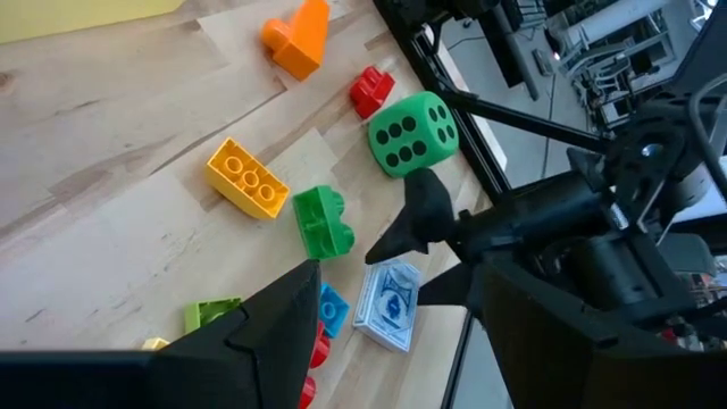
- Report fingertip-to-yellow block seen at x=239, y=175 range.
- About 8.0 inches.
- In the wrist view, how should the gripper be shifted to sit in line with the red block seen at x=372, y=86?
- 0.2 inches to the left, 1.6 inches up.
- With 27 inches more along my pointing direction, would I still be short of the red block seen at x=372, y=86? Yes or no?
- No.
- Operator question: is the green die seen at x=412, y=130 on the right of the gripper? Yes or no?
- Yes.
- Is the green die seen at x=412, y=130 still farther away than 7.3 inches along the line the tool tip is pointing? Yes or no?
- Yes.
